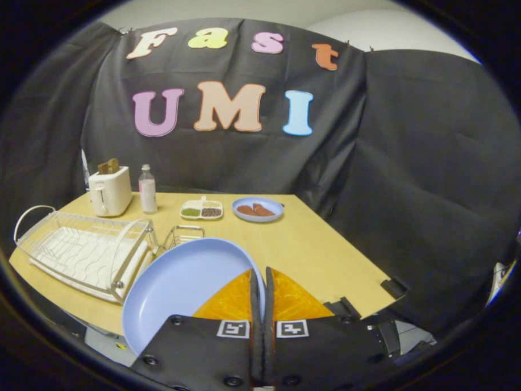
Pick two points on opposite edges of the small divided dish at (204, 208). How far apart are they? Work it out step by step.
Real span ≈ 17.2 cm
Edges: (180, 208), (222, 208)
Apparent span = 222 - 180 = 42 px
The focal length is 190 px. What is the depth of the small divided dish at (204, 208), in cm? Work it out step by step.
Distance from the camera = focal length × real span / apparent span = 190 × 17.2 / 42 = 77.8 cm
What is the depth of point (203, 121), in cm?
87.4
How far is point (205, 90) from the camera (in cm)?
81.0
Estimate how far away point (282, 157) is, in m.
1.013
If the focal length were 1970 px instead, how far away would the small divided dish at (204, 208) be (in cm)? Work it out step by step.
Distance from the camera = focal length × real span / apparent span = 1970 × 17.2 / 42 = 806.8 cm
